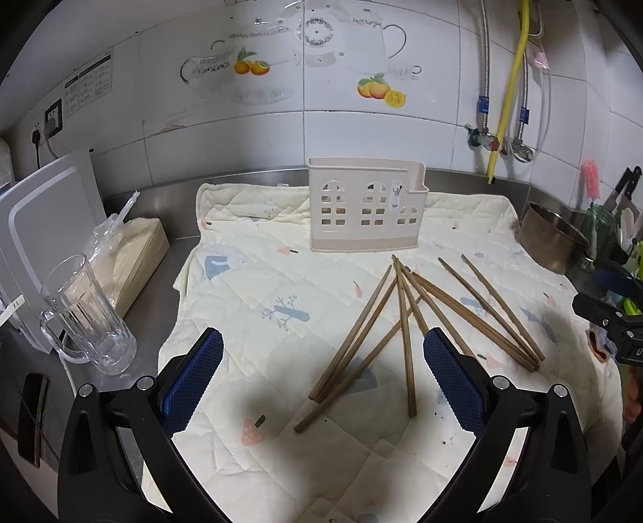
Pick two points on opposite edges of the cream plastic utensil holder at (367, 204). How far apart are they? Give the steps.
Real size ≈ 15.6 cm
Edge pixels: (368, 158), (368, 251)
Size in pixels = 251 - 158 = 93 px
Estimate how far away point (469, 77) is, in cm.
36.0
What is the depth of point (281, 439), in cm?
17.0
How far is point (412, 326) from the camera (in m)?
0.279
